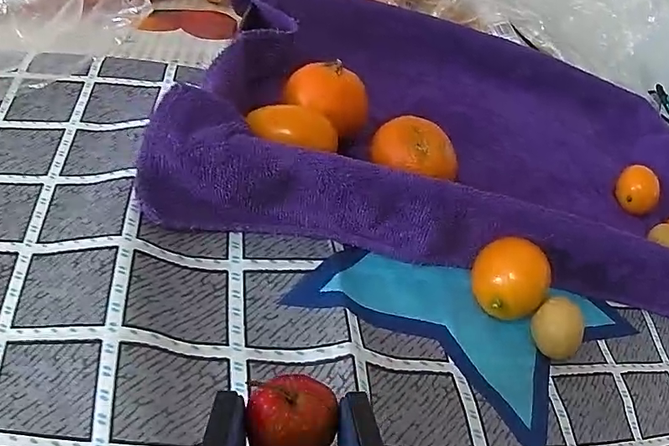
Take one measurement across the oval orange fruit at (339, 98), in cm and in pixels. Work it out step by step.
Actual size: about 4.0 cm
Edge pixels: (295, 71), (367, 116)
Size in pixels = sqrt((367 - 295)^2 + (116 - 71)^2) = 85 px
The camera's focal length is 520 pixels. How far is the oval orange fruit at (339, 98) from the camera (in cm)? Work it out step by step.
Distance from the camera = focal length * actual size / size in pixels = 520 * 4.0 / 85 = 24.5 cm
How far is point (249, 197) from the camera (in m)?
0.196
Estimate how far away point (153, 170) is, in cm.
18.9
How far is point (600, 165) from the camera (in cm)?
30.5
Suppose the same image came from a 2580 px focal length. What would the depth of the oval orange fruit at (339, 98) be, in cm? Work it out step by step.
Distance from the camera = focal length * actual size / size in pixels = 2580 * 4.0 / 85 = 121.4 cm
